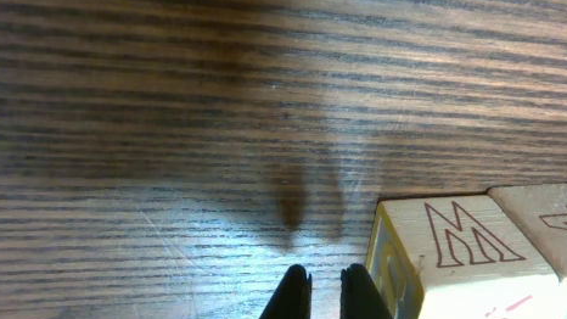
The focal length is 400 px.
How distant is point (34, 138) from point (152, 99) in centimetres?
2.4

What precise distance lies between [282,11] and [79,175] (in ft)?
0.177

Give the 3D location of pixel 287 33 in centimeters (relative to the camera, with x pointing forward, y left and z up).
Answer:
(7.4, -0.1, 2.4)

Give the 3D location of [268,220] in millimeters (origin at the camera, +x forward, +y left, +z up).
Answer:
(98, 3, -15)

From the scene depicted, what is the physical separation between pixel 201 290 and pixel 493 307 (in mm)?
72

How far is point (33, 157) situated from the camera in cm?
8.3

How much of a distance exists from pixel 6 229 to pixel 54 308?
0.027 m

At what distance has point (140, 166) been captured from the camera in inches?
3.40

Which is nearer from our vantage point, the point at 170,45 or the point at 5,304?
the point at 170,45

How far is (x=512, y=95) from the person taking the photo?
86mm

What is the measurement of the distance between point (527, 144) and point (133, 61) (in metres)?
0.092

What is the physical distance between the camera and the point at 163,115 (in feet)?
0.265

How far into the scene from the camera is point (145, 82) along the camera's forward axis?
0.077m

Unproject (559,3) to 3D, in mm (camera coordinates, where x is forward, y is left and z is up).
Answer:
(76, -57, 33)

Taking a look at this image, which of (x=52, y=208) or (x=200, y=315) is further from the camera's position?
(x=200, y=315)

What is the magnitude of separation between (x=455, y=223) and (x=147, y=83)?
0.073m

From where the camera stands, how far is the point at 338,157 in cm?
9.1

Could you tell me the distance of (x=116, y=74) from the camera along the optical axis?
7.6 centimetres

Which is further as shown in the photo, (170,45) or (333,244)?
(333,244)

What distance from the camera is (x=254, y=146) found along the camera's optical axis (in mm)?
87

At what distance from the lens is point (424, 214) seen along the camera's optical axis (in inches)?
3.65
